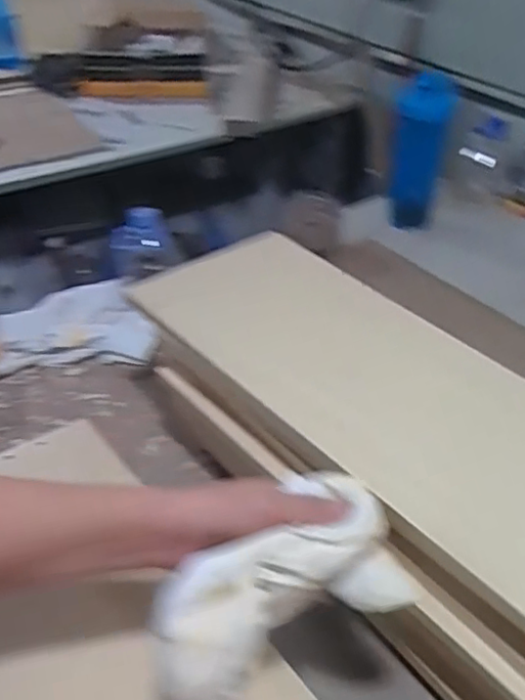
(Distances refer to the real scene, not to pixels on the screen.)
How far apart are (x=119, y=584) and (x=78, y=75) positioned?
1.65 metres

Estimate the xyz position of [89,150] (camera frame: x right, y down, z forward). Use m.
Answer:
(-0.376, -0.418, 1.477)

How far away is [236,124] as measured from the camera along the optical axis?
5.134 ft

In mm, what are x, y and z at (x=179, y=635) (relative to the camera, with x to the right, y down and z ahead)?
(-46, 162, 332)

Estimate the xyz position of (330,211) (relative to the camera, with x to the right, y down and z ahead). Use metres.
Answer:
(0.117, -0.220, 1.091)

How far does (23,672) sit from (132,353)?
1.471 ft

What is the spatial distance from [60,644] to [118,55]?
5.421 ft

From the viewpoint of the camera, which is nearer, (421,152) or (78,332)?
(78,332)

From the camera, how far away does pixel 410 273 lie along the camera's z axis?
3.393ft

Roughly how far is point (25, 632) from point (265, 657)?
0.19m

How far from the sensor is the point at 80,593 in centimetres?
48.3

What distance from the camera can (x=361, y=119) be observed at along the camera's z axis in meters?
1.83

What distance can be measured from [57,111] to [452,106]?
1.06m

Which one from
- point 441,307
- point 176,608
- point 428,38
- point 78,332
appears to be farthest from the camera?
point 428,38

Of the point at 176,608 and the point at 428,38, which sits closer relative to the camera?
the point at 176,608

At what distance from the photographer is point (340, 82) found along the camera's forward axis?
1.86 m

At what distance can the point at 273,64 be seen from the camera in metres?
1.99

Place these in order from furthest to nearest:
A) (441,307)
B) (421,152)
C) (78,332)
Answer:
(421,152), (441,307), (78,332)

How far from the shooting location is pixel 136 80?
70.56 inches

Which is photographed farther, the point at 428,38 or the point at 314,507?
the point at 428,38

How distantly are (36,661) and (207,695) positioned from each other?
18.5 centimetres

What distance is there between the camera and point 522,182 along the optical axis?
122.4 centimetres

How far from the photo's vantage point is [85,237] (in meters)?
1.89
